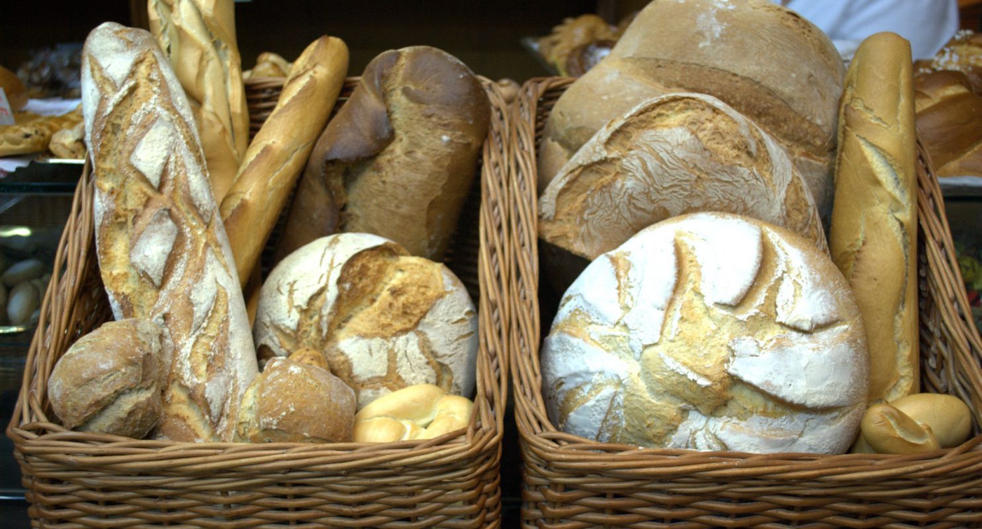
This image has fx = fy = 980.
Compute the depth of the flour-dusted loaf seen at x=164, y=229 in camera coordinates. Measure in centimetres. Round it. Digits only.
86
Of the round sourdough loaf seen at x=710, y=342 and point x=388, y=259, which lies nearer to the camera?
round sourdough loaf seen at x=710, y=342
What's the as-the-crow-flies distance from the round sourdough loaf seen at x=710, y=342 to the flour-dusted loaf seen at x=164, y=229, in centimetres? Round it. Digits only.
48
Depth of point x=709, y=248 from the viewer, in centimetres? Round it. Digits only.
81
